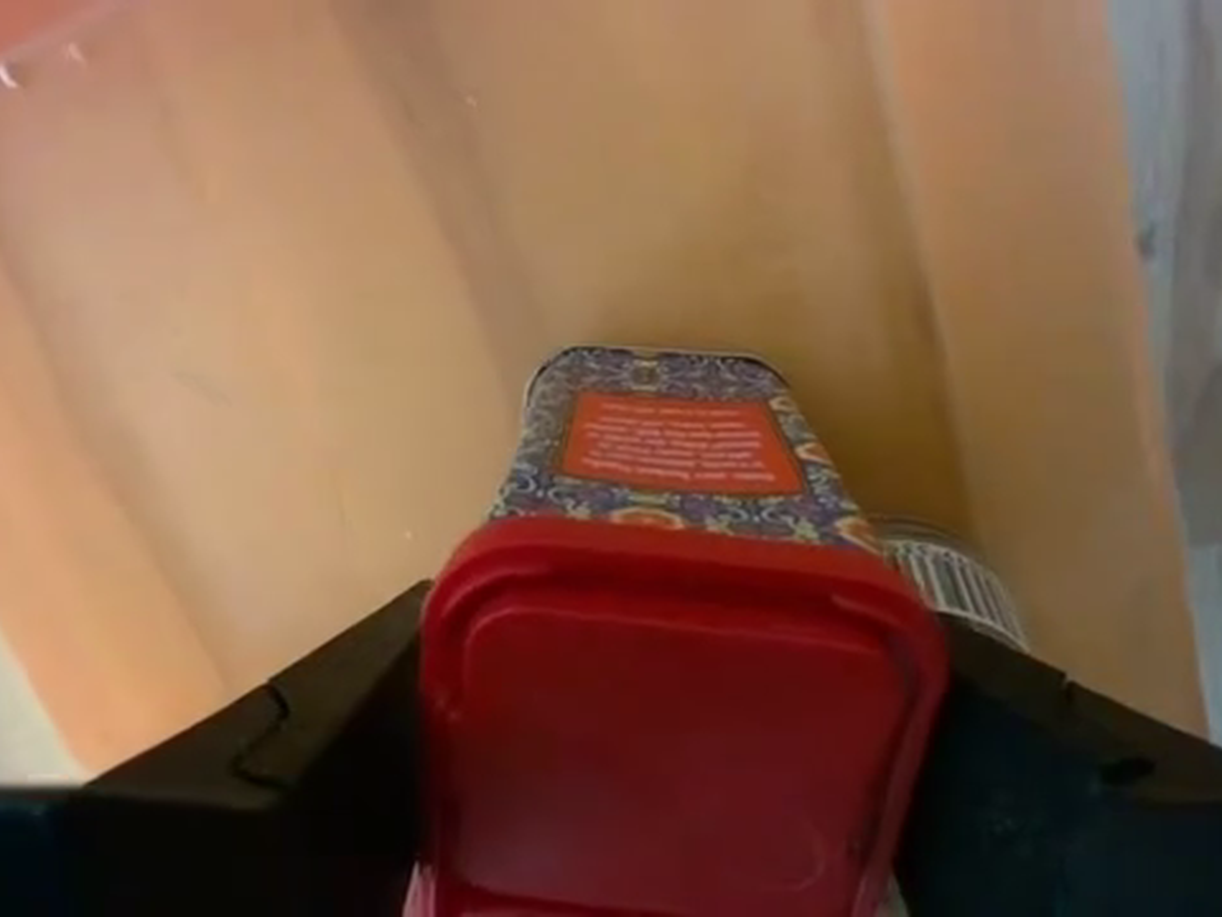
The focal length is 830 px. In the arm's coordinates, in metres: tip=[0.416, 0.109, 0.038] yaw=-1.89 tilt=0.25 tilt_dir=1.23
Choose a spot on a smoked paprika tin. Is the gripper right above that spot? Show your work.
Smoked paprika tin: at (686, 666)
Where the gripper would land: (640, 609)
Offset right in the picture ~ 0.010 m
Offset up in the picture ~ 0.016 m (as if seen from straight overhead; perspective puts the point's pixel below the landing spot)
Picture right, in the arm's axes = (cos(yaw), sin(yaw)) = (cos(-1.89), sin(-1.89)) = (-0.314, -0.949)
Picture up, in the arm's axes = (-sin(yaw), cos(yaw)) = (0.949, -0.314)
Move = offset right * picture right + offset up * picture up = 0.010 * (-0.314, -0.949) + 0.016 * (0.949, -0.314) = (0.012, -0.015) m
New position = tip + move = (0.416, 0.109) + (0.012, -0.015) = (0.428, 0.094) m
Length of the move = sqrt(0.012**2 + (-0.015)**2) = 0.019 m
Lined up (within 0.02 m)? 0.019 < 0.02, so yes
